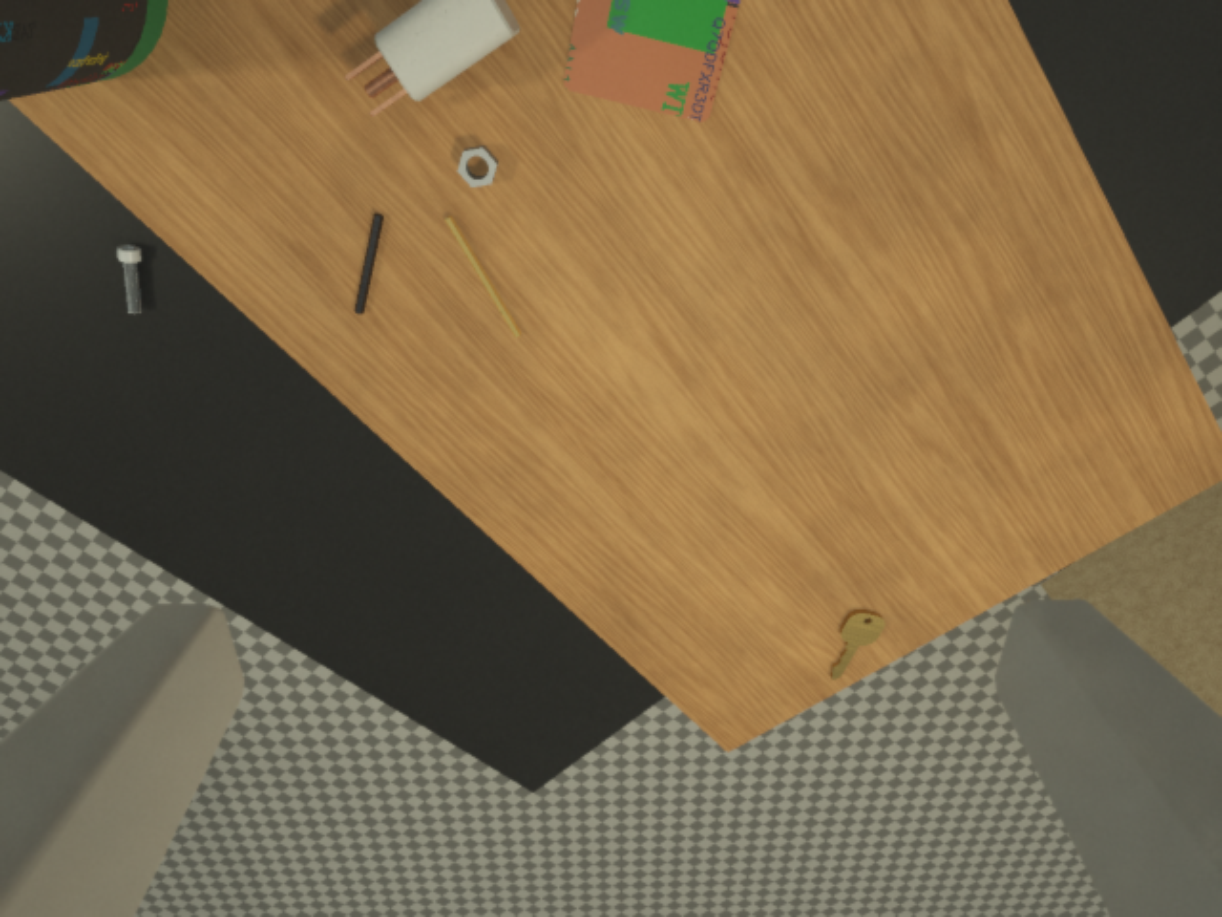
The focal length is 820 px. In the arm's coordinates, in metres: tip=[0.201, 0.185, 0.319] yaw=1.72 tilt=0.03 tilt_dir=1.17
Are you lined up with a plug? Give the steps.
Plug: pixel (436, 44)
Spot straight below the gripper: (597, 186)
Error right in the picture ≈ -0.049 m
Error up in the picture ≈ 0.050 m
Picture right, in the arm's axes = (cos(yaw), sin(yaw)) = (cos(1.72), sin(1.72)) = (-0.149, 0.989)
Picture up, in the arm's axes = (-sin(yaw), cos(yaw)) = (-0.989, -0.149)
Move = error right × picture right + error up × picture up = -0.049 × (-0.149, 0.989) + 0.050 × (-0.989, -0.149) = (-0.042, -0.056) m
Target = tip + move = (0.201, 0.185) + (-0.042, -0.056) = (0.159, 0.129) m
Length of the move = √((-0.042)² + (-0.056)²) = 0.070 m
Lined up (within 0.02 m)? 0.070 ≥ 0.02, so no
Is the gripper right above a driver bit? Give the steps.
Driver bit: pixel (482, 276)
Spot straight below the gripper: (597, 186)
Error right in the picture ≈ -0.046 m
Error up in the picture ≈ -0.034 m
Picture right, in the arm's axes = (cos(yaw), sin(yaw)) = (cos(1.72), sin(1.72)) = (-0.149, 0.989)
Picture up, in the arm's axes = (-sin(yaw), cos(yaw)) = (-0.989, -0.149)
Move = error right × picture right + error up × picture up = -0.046 × (-0.149, 0.989) + (-0.034) × (-0.989, -0.149) = (0.040, -0.040) m
Target = tip + move = (0.201, 0.185) + (0.040, -0.040) = (0.241, 0.145) m
Length of the move = √(0.040² + (-0.040)²) = 0.057 m
Lined up (within 0.02 m)? 0.057 ≥ 0.02, so no
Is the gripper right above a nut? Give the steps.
Nut: pixel (468, 174)
Spot straight below the gripper: (597, 186)
Error right in the picture ≈ -0.047 m
Error up in the picture ≈ 0.005 m
Picture right, in the arm's axes = (cos(yaw), sin(yaw)) = (cos(1.72), sin(1.72)) = (-0.149, 0.989)
Picture up, in the arm's axes = (-sin(yaw), cos(yaw)) = (-0.989, -0.149)
Move = error right × picture right + error up × picture up = -0.047 × (-0.149, 0.989) + 0.005 × (-0.989, -0.149) = (0.002, -0.047) m
Target = tip + move = (0.201, 0.185) + (0.002, -0.047) = (0.203, 0.138) m
Length of the move = √(0.002² + (-0.047)²) = 0.047 m
Lined up (within 0.02 m)? 0.047 ≥ 0.02, so no
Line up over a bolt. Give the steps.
Bolt: pixel (130, 276)
Spot straight below the gripper: (597, 186)
Error right in the picture ≈ -0.181 m
Error up in the picture ≈ -0.031 m
Picture right, in the arm's axes = (cos(yaw), sin(yaw)) = (cos(1.72), sin(1.72)) = (-0.149, 0.989)
Picture up, in the arm's axes = (-sin(yaw), cos(yaw)) = (-0.989, -0.149)
Move = error right × picture right + error up × picture up = -0.181 × (-0.149, 0.989) + (-0.031) × (-0.989, -0.149) = (0.058, -0.174) m
Target = tip + move = (0.201, 0.185) + (0.058, -0.174) = (0.259, 0.011) m
Length of the move = √(0.058² + (-0.174)²) = 0.183 m
Lined up before moving (within 0.02 m)? 0.183 ≥ 0.02, so no
